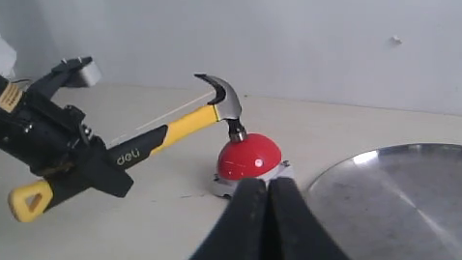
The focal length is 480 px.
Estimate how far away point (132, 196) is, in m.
0.723
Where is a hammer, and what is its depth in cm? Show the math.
Position in the image: (35, 199)
Endpoints: (8, 205), (238, 98)
Size in the image = sqrt((238 - 8)**2 + (205 - 98)**2) = 254 px
Real size ~ 28.8 cm
Distance from the camera = focal length * real size / size in the image = 480 * 28.8 / 254 = 54.4 cm
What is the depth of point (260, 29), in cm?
95.8
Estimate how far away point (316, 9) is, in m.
0.851
